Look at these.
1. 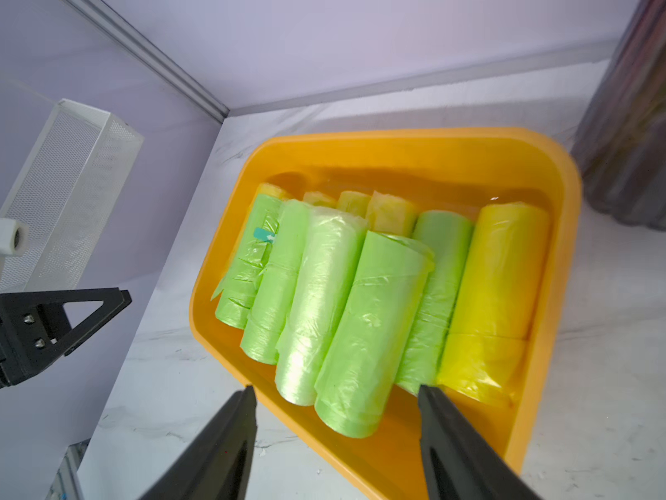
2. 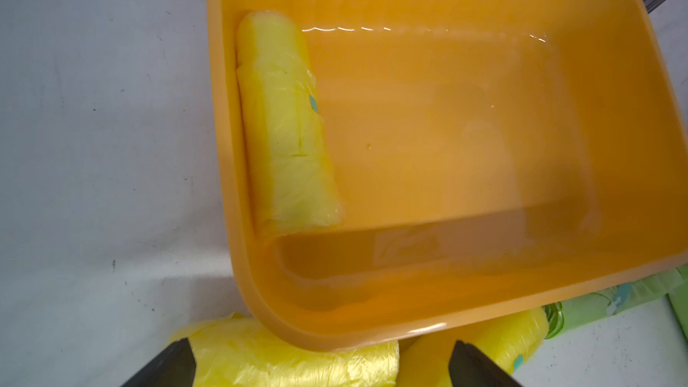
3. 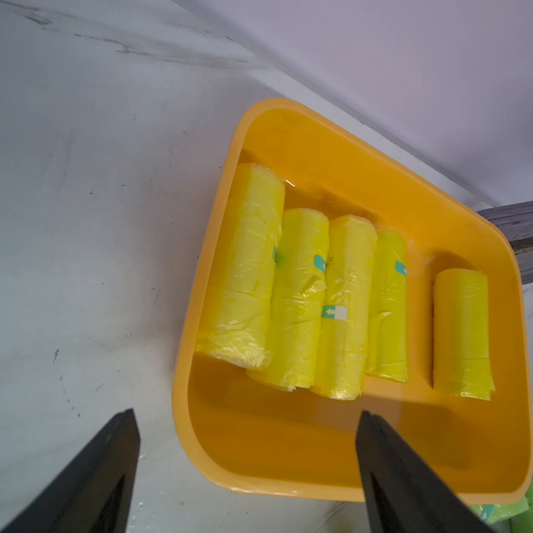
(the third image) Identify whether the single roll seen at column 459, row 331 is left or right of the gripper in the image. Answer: Right
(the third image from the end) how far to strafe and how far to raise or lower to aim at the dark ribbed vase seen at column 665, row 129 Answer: Right: 6.5 inches, up: 2.9 inches
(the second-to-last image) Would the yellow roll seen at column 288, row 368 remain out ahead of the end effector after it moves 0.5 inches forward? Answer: Yes
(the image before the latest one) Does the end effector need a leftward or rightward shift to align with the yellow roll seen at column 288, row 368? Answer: Left
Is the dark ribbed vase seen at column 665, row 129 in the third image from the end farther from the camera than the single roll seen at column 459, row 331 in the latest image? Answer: No
